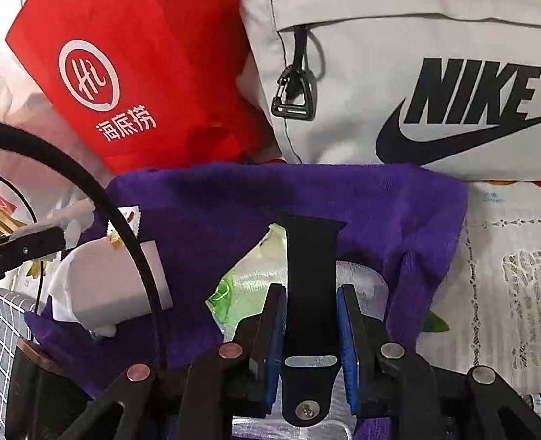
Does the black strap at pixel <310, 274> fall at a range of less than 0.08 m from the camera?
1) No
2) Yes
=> 1
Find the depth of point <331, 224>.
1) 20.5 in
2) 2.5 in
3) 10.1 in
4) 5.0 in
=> 4
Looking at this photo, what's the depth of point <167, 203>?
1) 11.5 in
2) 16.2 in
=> 1
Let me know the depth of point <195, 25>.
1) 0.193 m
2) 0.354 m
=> 1
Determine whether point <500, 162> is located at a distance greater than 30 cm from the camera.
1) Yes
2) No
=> 2
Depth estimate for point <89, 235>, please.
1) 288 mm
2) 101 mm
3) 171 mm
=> 1
